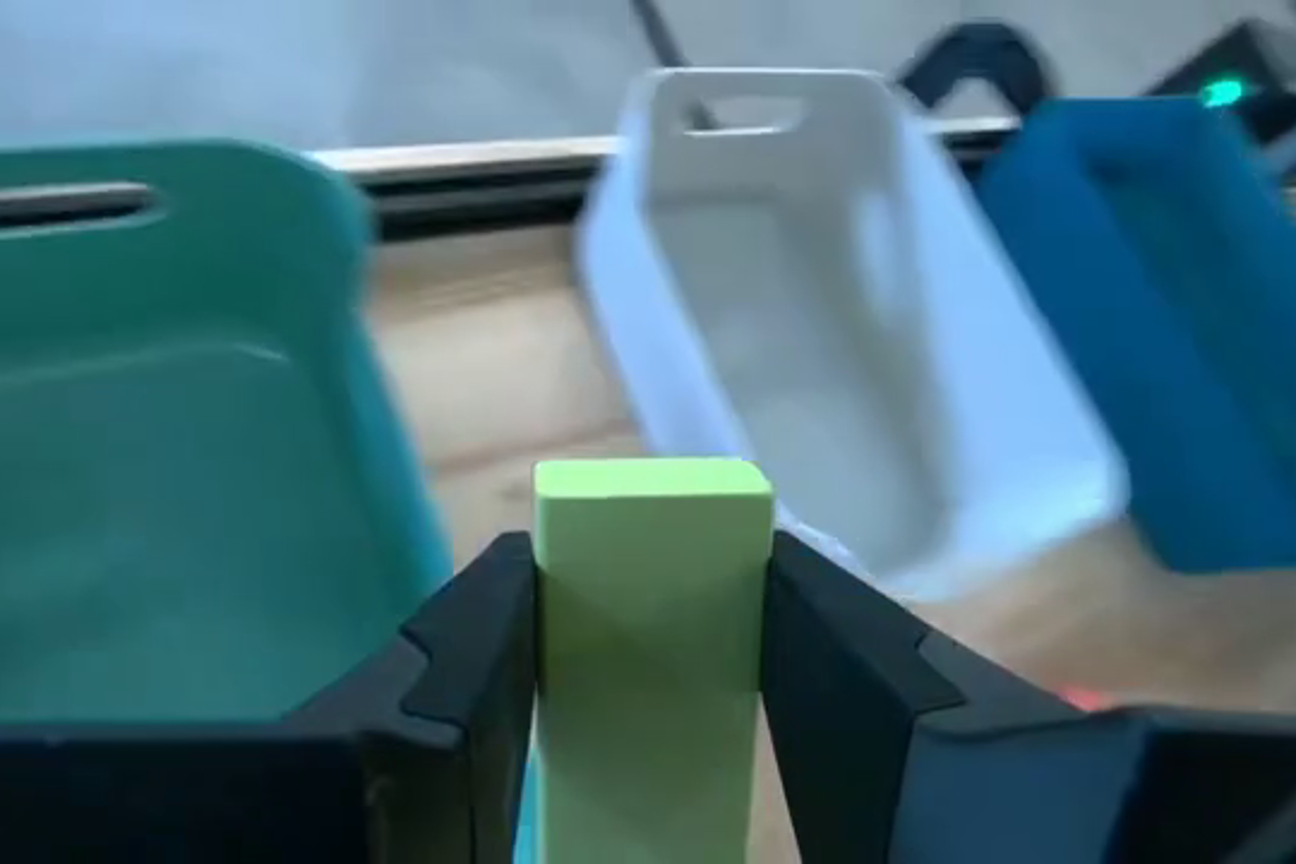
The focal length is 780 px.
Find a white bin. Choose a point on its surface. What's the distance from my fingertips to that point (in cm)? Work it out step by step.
Where the fingertips would meet: pixel (646, 575), depth ≈ 11.0 cm
White bin: pixel (822, 325), depth ≈ 35.8 cm
Ahead = object depth - fingertip depth = 35.8 - 11.0 = 24.8 cm
Right of the fingertips ≈ 10.4 cm
Down from the fingertips ≈ -7.2 cm
Distance = √(ahead² + right² + down²) = √(24.8² + 10.4² + (-7.2)²) = 27.8 cm
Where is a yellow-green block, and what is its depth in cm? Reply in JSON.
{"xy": [651, 541], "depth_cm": 9.1}
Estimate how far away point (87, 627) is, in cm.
21.1
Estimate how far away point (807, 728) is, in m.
0.080
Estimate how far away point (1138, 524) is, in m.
0.393
